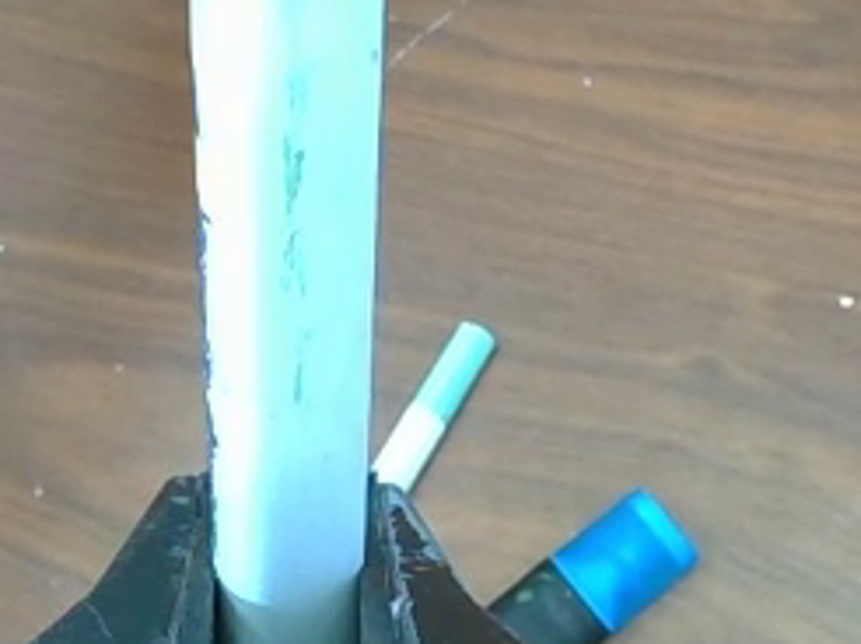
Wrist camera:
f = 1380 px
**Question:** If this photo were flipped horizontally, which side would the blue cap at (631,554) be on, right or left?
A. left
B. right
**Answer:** A.

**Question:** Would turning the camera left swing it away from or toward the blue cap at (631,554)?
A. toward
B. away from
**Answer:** B.

